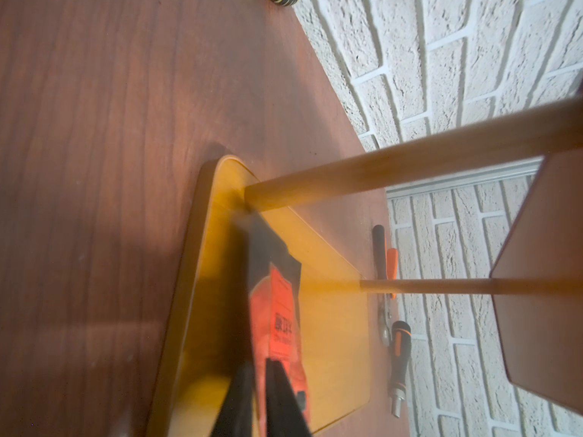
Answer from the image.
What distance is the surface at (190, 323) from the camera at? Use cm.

9.2 centimetres from the camera.

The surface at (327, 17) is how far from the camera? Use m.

It's roughly 0.316 metres from the lens.

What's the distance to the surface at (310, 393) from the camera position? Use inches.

It's roughly 7.0 inches from the lens.

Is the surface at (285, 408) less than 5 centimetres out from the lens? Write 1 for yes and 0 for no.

0

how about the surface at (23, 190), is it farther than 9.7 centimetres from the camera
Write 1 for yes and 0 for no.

0

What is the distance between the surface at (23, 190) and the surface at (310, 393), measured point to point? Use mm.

I get 188 millimetres.

